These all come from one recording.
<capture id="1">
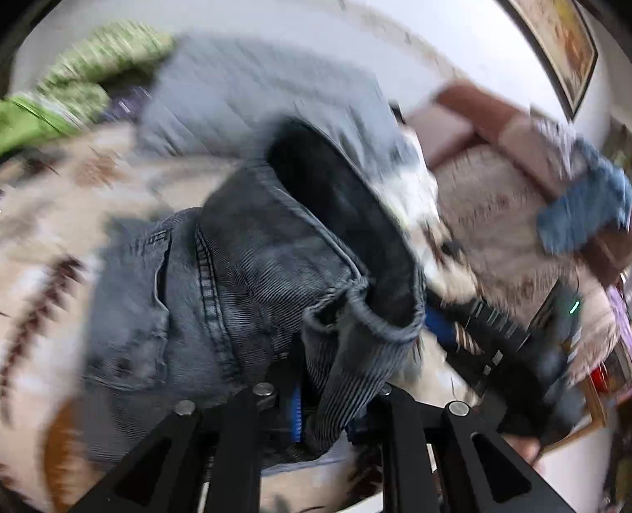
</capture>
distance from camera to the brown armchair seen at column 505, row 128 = 24.0 inches
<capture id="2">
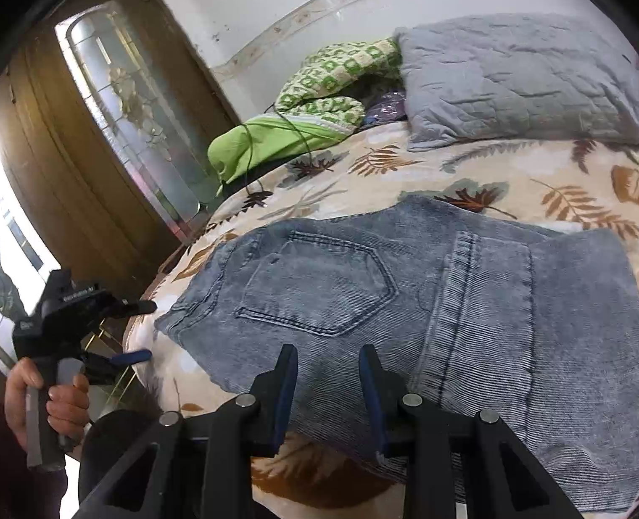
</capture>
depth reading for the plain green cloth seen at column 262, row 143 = 23.5 inches
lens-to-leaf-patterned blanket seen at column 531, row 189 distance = 9.1 inches
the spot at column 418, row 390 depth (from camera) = 5.0 inches
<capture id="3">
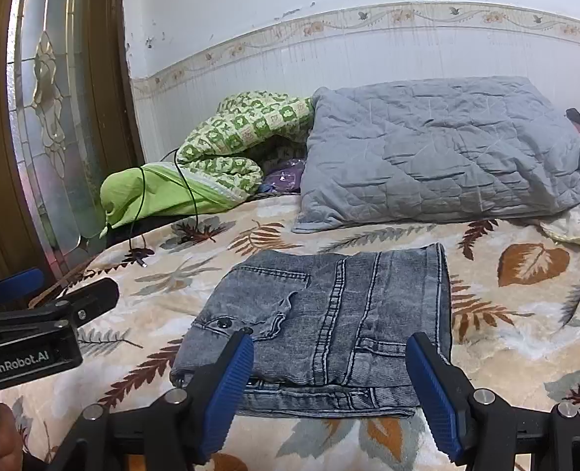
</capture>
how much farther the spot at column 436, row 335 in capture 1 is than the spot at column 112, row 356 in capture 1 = 4.0 inches
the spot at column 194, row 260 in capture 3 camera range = 21.7 inches
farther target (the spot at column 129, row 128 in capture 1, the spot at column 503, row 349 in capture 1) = the spot at column 129, row 128 in capture 1
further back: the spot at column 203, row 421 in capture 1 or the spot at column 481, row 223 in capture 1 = the spot at column 481, row 223 in capture 1
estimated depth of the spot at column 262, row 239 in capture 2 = 11.8 inches
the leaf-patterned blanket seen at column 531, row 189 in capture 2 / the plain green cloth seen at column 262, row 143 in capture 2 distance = 22.8 inches
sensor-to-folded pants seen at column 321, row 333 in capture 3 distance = 9.7 inches
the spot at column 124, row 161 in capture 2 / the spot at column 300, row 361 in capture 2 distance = 39.8 inches
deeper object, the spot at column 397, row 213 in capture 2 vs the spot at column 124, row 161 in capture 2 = the spot at column 124, row 161 in capture 2
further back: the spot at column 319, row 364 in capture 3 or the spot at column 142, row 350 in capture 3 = the spot at column 142, row 350 in capture 3
